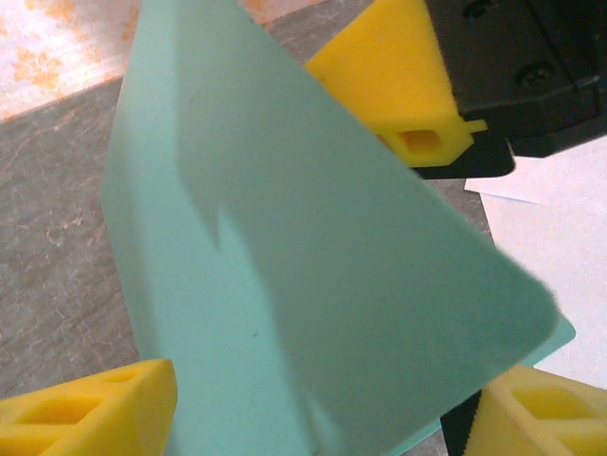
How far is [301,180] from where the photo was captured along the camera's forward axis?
0.304 ft

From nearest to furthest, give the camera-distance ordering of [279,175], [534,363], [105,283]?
[279,175]
[534,363]
[105,283]

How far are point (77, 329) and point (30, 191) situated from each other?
189mm

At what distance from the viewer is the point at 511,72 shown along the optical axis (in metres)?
0.067

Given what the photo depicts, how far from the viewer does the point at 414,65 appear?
3.28 inches

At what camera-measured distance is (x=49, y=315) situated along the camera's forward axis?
0.304 metres

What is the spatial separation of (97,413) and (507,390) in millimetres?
74

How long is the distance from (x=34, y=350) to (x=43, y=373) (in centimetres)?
2.4

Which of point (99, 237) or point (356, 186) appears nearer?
point (356, 186)

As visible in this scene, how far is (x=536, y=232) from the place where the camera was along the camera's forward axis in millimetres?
260

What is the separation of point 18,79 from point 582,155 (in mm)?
602

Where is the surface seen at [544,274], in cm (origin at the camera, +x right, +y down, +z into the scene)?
(16.3, 3.0, 24.5)

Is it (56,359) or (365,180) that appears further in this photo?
(56,359)

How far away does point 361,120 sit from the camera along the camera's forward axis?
87mm

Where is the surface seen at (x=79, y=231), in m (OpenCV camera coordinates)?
(-0.206, 0.002, 0.347)

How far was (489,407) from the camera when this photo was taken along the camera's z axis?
67mm

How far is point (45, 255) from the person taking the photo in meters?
0.340

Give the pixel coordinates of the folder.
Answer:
(285, 238)
